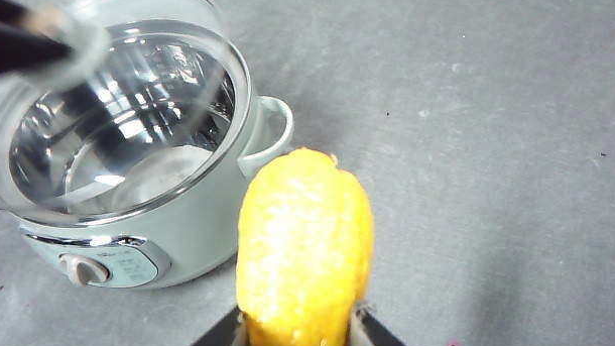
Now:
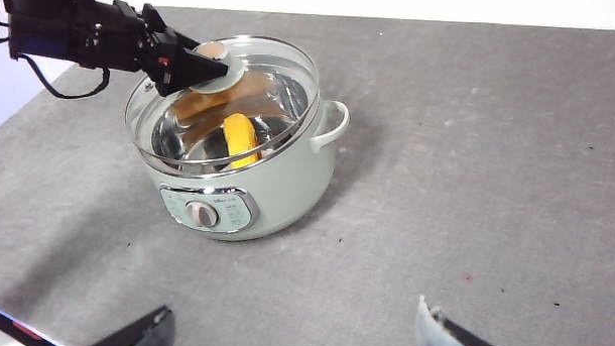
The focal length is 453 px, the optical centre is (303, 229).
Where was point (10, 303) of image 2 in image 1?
out of view
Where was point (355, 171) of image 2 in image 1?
hidden
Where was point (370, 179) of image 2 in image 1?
hidden
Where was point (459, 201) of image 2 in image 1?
[439, 229]
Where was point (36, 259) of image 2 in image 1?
out of view
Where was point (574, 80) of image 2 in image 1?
[579, 56]
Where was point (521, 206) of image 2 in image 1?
[519, 238]
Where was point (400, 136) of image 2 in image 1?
[363, 131]
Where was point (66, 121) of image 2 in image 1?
out of view
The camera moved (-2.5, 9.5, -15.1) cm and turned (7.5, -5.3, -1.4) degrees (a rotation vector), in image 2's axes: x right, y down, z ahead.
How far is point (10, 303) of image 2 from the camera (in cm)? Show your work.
Match in image 1: out of view, so can't triangulate
Depth ≈ 60.8 cm
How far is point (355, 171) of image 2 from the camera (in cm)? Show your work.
Match in image 1: hidden, so can't triangulate
Depth ≈ 63.7 cm
